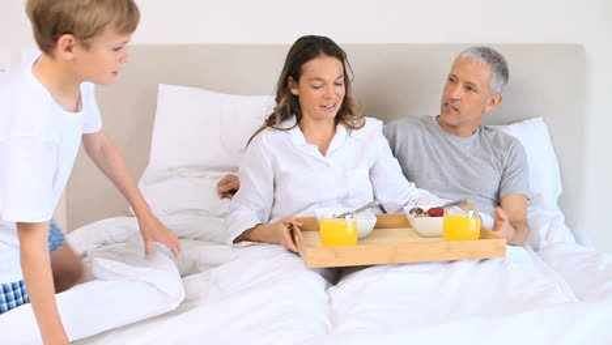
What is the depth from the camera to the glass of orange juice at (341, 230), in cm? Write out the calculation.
Edge pixels: (319, 232), (358, 232)
Actual size across the view ≈ 9.8 cm
Apparent size = 358 − 319 = 39 px
Focal length ≈ 680 px
Depth = focal length × actual size ÷ apparent size = 680 × 9.8 ÷ 39 = 170.9 cm
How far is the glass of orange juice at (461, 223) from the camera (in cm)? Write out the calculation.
Edge pixels: (442, 225), (481, 225)
Actual size across the view ≈ 10.2 cm
Apparent size = 481 − 442 = 39 px
Depth = focal length × actual size ÷ apparent size = 680 × 10.2 ÷ 39 = 177.8 cm
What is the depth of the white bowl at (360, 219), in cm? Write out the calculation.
Edge pixels: (315, 217), (376, 222)
Actual size across the view ≈ 16.5 cm
Apparent size = √((376 − 315)² + (222 − 217)²) = 61 px
Depth = focal length × actual size ÷ apparent size = 680 × 16.5 ÷ 61 = 183.9 cm
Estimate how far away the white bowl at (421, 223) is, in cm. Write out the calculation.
Edge pixels: (406, 217), (442, 217)
Actual size across the view ≈ 9.8 cm
Apparent size = 442 − 406 = 36 px
Depth = focal length × actual size ÷ apparent size = 680 × 9.8 ÷ 36 = 185.1 cm
